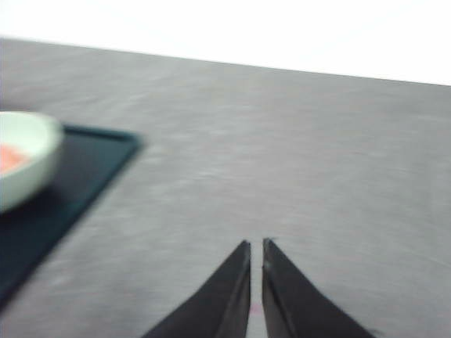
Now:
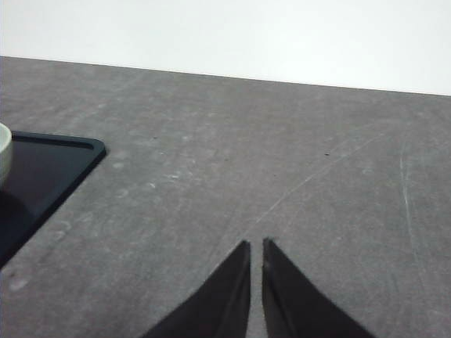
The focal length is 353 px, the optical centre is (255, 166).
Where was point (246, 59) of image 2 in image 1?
[282, 48]
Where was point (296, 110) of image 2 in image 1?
[331, 104]
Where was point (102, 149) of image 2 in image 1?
[138, 143]
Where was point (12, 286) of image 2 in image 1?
[48, 282]
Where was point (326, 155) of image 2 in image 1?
[360, 154]
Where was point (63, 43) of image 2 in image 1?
[102, 30]
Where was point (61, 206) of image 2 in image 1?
[97, 200]
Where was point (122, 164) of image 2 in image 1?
[156, 159]
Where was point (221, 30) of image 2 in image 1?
[257, 18]
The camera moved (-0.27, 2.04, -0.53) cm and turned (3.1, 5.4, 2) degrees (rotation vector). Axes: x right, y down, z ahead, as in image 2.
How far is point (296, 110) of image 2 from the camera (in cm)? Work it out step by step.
Match in image 1: (331, 104)
Lens distortion: small
With the camera's turn undone = (331, 104) rotated by (-3.1, -5.4, -2) degrees = (294, 122)
Parallax in y = 122 - 110 = 12 px
Pixels from centre = 122 - 166 = -44 px
Depth = (focal length * move down - pixels from centre * move ahead) / parallax = (353 * 2.04 - (-44) * (-0.53)) / 12 = (720.12 - 23.32) / 12 = 696.8 / 12 = 58.1 cm
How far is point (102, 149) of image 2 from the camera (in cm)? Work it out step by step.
Match in image 1: (138, 143)
Lens distortion: small
With the camera's turn undone = (138, 143) rotated by (-3.1, -5.4, -2) degrees = (100, 166)
Parallax in y = 166 - 149 = 17 px
Pixels from centre = 166 - 166 = 0 px
Depth = (focal length * move down - pixels from centre * move ahead) / parallax = (353 * 2.04 - 0 * (-0.53)) / 17 = (720.12 - 0) / 17 = 720.12 / 17 = 42.4 cm
